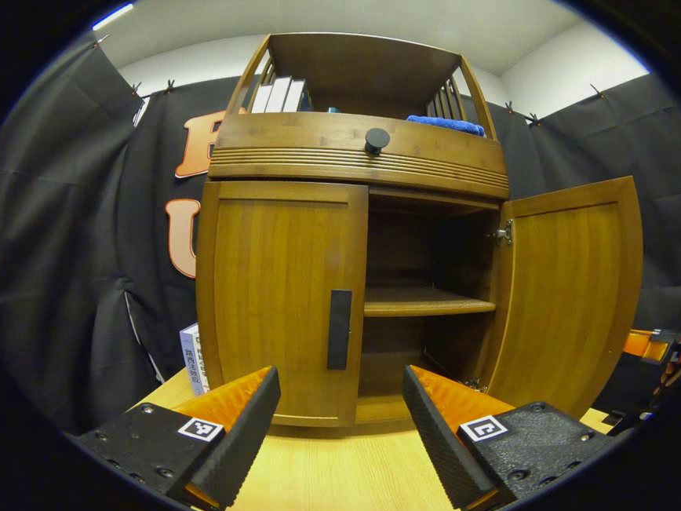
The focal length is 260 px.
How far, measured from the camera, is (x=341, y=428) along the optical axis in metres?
0.502

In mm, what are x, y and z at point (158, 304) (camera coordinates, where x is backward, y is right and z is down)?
(-845, -777, 245)

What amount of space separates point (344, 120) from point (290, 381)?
54.6 centimetres

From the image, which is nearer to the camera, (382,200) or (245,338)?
(245,338)

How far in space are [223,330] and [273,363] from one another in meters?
0.108

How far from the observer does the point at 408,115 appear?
31.96 inches

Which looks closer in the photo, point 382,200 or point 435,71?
point 382,200

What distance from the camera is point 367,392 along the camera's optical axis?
55.7 centimetres

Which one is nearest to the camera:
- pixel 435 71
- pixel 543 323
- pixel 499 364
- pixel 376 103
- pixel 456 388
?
pixel 456 388

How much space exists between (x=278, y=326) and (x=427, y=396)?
0.328m

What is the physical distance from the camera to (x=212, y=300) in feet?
1.239

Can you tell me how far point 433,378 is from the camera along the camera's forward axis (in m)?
0.121

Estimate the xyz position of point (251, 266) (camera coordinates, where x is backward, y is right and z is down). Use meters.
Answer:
(-0.386, -0.143, 0.021)

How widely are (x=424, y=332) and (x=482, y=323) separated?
1.202ft

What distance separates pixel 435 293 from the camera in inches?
23.42

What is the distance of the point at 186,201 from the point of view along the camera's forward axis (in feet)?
2.621

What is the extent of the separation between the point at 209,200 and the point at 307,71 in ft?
2.251

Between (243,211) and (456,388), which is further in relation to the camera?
(243,211)

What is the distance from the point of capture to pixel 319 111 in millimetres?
794

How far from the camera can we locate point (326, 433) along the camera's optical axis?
476 millimetres

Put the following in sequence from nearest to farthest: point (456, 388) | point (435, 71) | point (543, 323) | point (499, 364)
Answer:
point (456, 388) < point (543, 323) < point (499, 364) < point (435, 71)

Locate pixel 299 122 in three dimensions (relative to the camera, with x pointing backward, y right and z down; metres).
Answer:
(-0.392, -0.076, -0.272)

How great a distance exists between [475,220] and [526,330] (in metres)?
0.301
